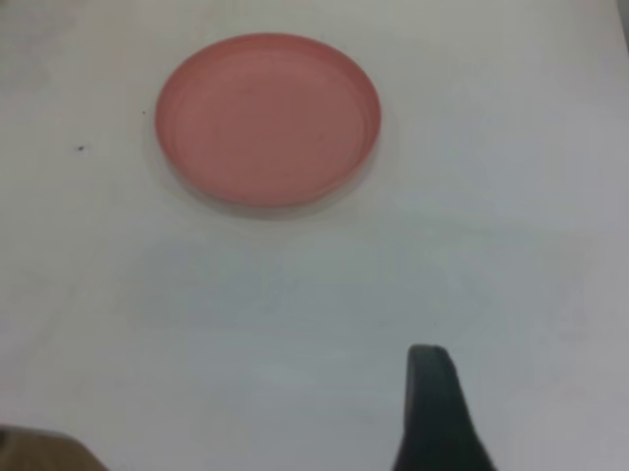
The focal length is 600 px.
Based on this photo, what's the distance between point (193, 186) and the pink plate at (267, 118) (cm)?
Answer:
Approximately 9.9 cm
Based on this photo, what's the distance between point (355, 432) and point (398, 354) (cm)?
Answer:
Approximately 6.7 cm
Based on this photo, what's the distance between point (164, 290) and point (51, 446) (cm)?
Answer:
Approximately 13.4 cm
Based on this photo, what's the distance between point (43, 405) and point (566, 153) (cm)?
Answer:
Approximately 48.7 cm
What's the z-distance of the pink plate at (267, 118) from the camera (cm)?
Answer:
Approximately 56.2 cm
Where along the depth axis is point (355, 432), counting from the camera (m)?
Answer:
Approximately 0.419 m
